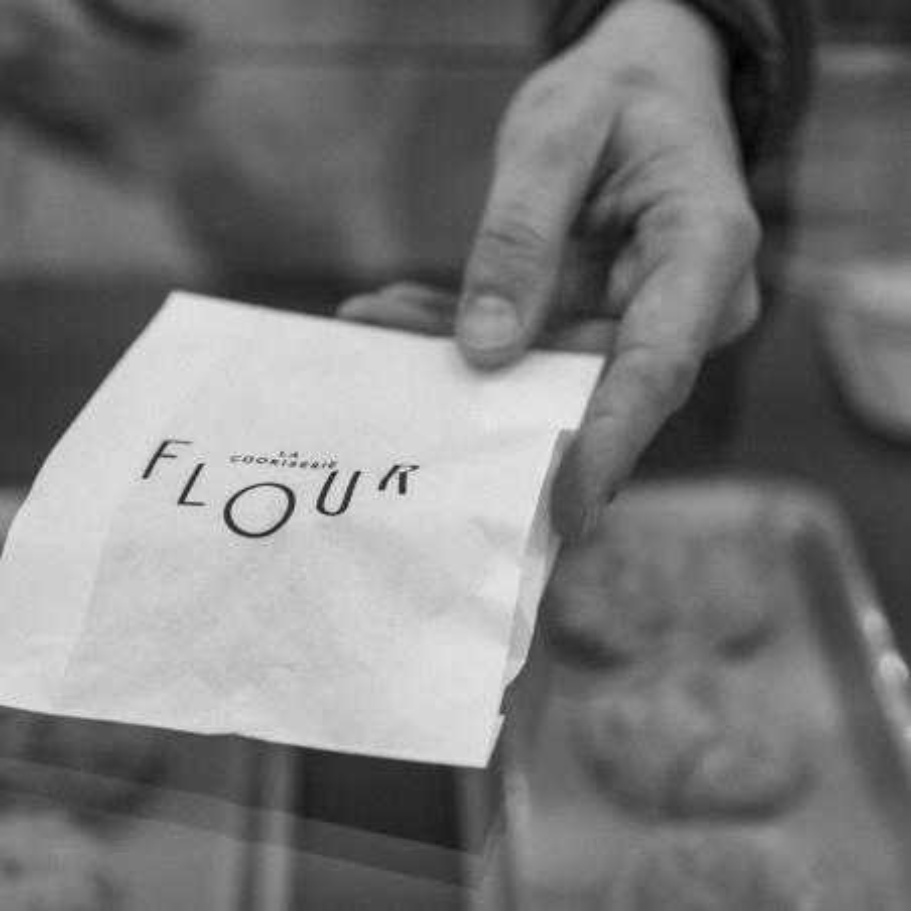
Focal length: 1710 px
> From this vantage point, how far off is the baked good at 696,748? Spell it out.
Seventy centimetres
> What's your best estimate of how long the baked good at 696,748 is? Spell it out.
Nine centimetres
